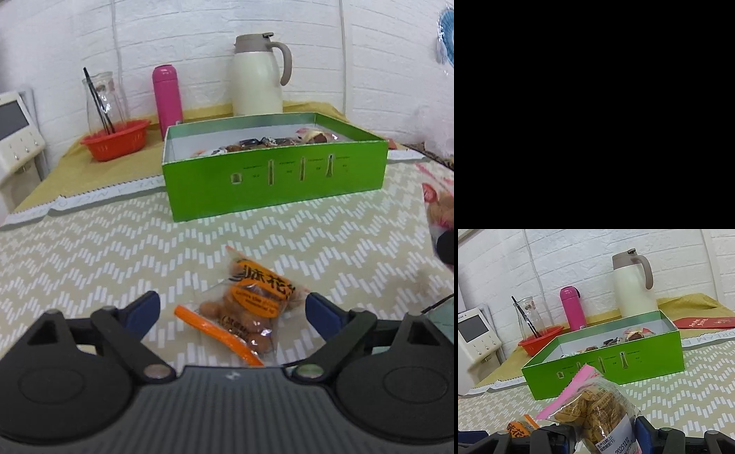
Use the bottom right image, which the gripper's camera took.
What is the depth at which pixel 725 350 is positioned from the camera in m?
0.340

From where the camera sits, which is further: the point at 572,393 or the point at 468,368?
the point at 468,368

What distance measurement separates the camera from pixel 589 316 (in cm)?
84.1

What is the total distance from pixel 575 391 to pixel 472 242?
1.052m

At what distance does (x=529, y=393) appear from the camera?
430 mm

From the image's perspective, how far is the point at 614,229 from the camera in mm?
724

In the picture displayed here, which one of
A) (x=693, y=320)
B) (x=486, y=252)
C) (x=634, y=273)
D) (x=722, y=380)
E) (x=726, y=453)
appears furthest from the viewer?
(x=486, y=252)

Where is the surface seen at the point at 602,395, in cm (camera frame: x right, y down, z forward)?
(0.3, 3.2, 12.2)

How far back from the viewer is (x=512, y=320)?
35.63 inches

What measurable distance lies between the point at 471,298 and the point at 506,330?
26.1cm

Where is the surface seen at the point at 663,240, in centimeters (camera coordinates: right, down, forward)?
(24.1, -38.8, 70.5)

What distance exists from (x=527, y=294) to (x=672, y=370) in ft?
2.372

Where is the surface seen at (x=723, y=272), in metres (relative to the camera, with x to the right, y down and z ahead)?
(0.483, -0.286, 0.688)

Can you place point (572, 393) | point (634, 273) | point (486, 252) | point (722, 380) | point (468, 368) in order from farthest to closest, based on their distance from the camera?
point (486, 252), point (468, 368), point (634, 273), point (722, 380), point (572, 393)

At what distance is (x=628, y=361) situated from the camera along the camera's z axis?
330 millimetres

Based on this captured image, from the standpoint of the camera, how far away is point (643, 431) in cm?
10.2

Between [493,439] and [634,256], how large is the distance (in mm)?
661

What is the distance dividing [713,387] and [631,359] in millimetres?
133

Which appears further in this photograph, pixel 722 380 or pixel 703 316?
pixel 703 316

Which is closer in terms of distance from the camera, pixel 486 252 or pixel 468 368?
pixel 468 368

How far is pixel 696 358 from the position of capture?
35.1 cm

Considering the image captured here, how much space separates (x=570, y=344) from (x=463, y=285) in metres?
0.752

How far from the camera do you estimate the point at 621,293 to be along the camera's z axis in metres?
0.696
